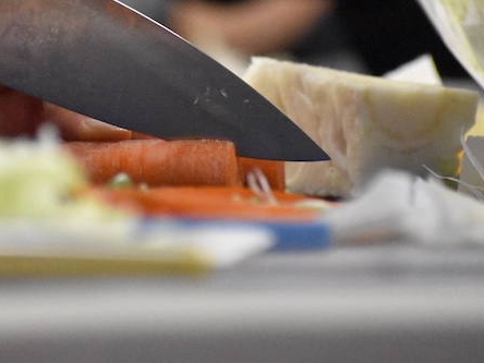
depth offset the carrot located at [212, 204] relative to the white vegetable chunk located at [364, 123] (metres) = -0.116
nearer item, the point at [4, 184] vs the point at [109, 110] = point at [4, 184]
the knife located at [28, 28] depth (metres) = 0.528
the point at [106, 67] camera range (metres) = 0.529
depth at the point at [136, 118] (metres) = 0.532
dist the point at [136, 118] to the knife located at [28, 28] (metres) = 0.050
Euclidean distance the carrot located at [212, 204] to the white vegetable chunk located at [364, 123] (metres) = 0.132
